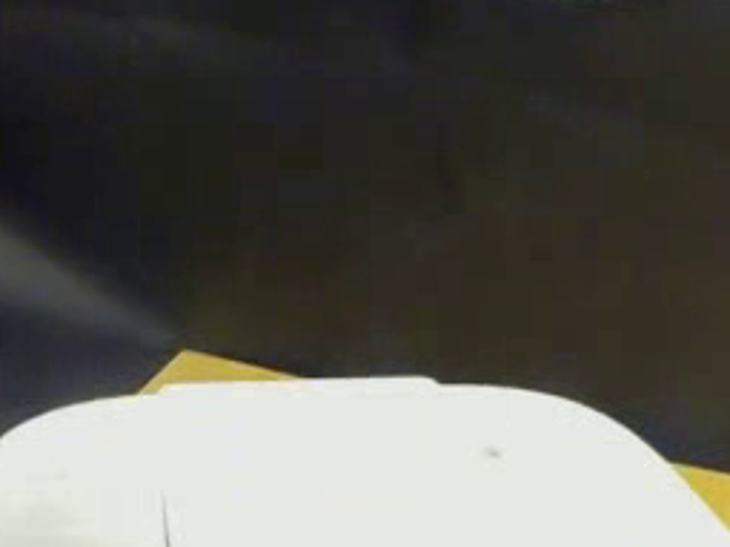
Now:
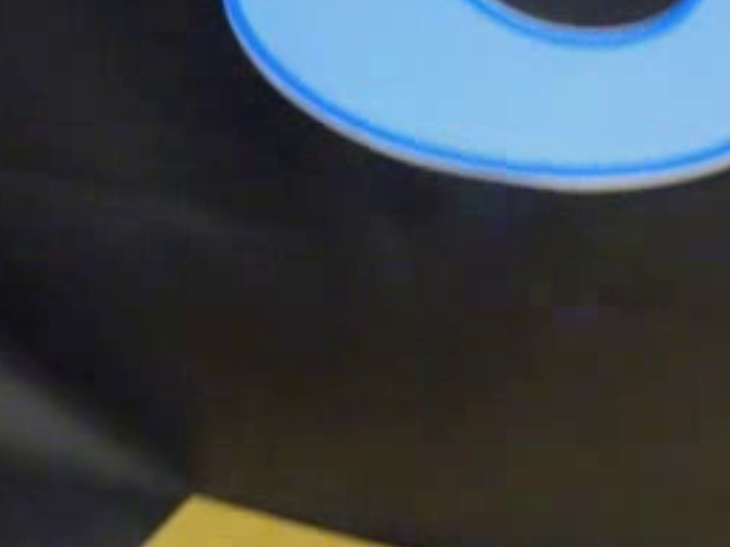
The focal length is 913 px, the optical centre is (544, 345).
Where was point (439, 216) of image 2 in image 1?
[439, 30]
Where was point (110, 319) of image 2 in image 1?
[99, 157]
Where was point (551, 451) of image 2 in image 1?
[551, 283]
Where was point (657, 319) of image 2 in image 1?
[661, 138]
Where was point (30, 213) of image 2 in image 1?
[20, 51]
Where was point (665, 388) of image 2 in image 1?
[669, 213]
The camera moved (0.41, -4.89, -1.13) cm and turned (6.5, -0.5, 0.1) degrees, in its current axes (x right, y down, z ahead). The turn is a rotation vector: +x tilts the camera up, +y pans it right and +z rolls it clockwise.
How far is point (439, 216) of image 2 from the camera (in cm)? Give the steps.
Match in image 1: (439, 30)
Lens distortion: too large to triangulate
Estimated depth ≈ 42.2 cm
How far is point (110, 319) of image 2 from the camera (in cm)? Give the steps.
Match in image 1: (99, 157)
Lens distortion: too large to triangulate
Estimated depth ≈ 48.5 cm
